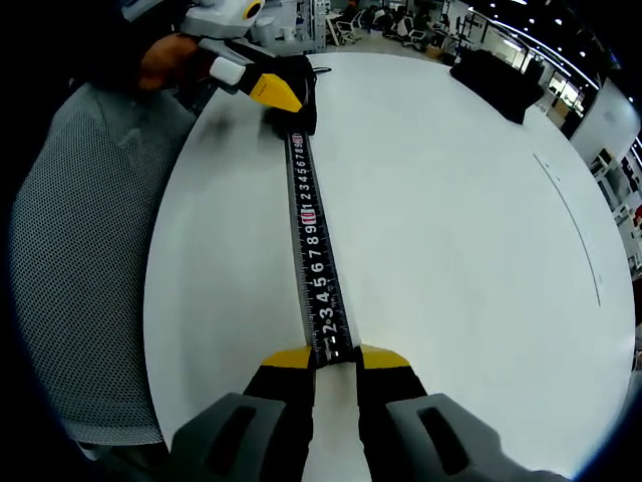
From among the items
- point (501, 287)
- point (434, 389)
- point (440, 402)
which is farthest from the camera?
point (501, 287)

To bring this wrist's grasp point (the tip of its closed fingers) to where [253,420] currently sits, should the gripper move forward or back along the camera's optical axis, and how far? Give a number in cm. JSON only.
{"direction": "back", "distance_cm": 7.8}

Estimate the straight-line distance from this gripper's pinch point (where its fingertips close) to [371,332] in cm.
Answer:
2.5

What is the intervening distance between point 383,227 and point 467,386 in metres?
0.144

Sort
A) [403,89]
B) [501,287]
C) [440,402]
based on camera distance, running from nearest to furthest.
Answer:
[440,402] < [501,287] < [403,89]

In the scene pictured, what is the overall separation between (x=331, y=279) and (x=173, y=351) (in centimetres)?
14.1

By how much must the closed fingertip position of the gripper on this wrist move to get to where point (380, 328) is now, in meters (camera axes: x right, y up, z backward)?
(0.030, 0.007, -0.005)

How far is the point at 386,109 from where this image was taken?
24.0 cm

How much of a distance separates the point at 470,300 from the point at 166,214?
0.296 m

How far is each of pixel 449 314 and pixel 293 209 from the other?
14.1 centimetres

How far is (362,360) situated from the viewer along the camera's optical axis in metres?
0.092

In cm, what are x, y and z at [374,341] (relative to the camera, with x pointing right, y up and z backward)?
(3.0, -6.2, -12.7)

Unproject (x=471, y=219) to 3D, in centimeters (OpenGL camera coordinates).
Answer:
(13.4, 2.6, -16.6)

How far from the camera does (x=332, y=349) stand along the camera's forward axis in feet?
0.364

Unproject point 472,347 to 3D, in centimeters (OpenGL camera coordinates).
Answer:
(10.8, -7.6, -12.0)

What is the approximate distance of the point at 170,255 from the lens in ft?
0.507

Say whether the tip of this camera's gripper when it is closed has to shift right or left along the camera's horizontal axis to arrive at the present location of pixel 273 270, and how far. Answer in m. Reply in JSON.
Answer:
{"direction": "left", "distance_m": 0.044}

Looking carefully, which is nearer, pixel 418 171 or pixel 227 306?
pixel 227 306

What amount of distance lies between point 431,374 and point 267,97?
0.261 m

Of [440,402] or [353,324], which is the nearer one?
[440,402]

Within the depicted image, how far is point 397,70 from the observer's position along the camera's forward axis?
0.330 m

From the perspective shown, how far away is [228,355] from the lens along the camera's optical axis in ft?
0.401

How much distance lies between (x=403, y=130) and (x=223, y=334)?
278 mm

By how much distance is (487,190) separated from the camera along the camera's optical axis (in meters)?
0.183

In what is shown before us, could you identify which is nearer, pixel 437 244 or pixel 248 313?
pixel 248 313

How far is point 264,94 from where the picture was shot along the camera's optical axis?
0.153 metres

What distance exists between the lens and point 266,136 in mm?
216
